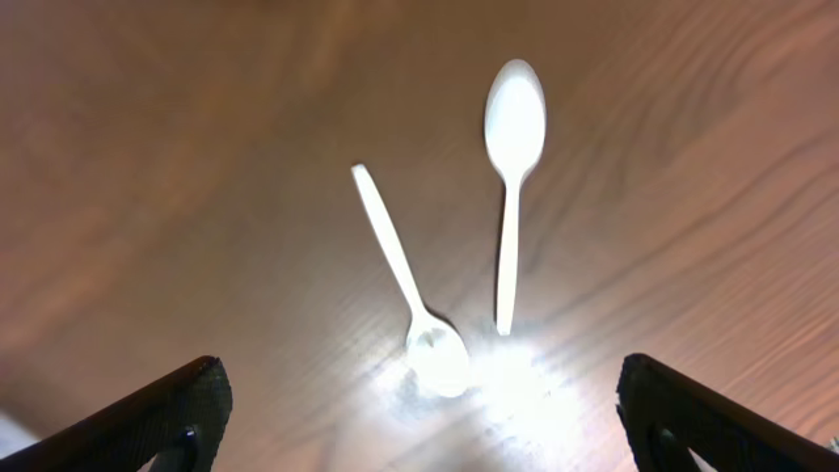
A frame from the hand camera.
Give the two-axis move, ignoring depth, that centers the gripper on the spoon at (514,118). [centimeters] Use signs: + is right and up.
[5.9, 2.8]
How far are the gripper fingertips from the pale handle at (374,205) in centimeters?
18.3
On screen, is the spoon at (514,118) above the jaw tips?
yes
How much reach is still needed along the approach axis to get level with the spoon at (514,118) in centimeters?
19.4
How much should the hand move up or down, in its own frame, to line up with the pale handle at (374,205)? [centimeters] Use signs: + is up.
-2.4
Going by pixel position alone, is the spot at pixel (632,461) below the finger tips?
yes
